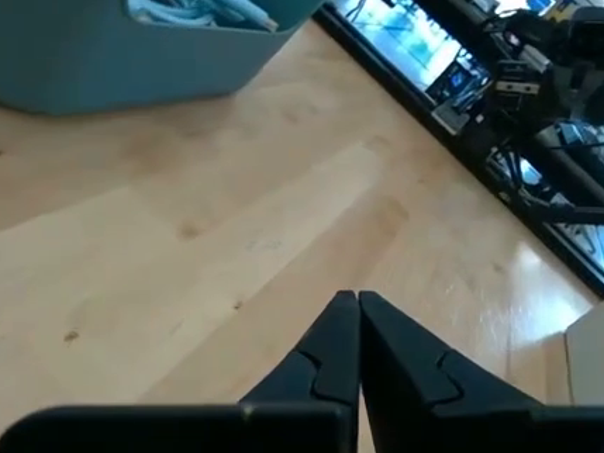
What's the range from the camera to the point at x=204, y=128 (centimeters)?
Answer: 33.3 centimeters
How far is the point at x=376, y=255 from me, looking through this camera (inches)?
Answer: 14.0 inches
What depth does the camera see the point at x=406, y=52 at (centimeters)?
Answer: 79.8 centimeters
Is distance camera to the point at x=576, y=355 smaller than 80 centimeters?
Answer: yes
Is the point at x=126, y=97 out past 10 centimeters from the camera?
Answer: yes
